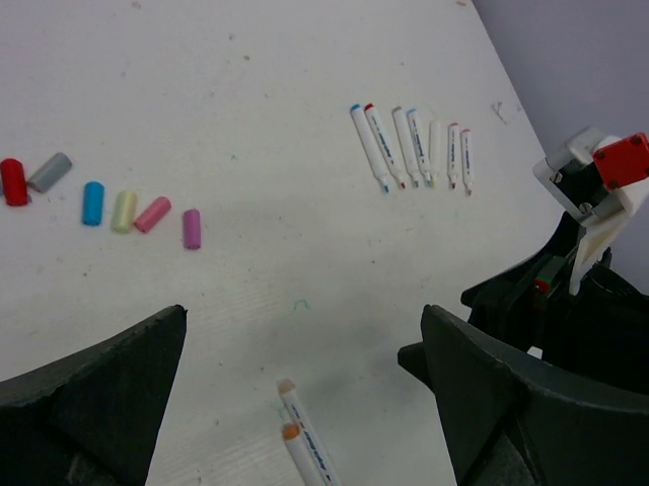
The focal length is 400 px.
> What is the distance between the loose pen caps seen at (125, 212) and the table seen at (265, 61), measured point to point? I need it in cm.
23.2 cm
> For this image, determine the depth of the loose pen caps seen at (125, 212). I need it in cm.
29.0 cm
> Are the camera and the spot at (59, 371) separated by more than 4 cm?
yes
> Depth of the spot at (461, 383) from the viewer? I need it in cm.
10.8 cm
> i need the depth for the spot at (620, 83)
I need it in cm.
62.9 cm
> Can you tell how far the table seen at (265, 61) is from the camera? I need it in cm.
42.1 cm
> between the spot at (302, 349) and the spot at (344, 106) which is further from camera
the spot at (344, 106)
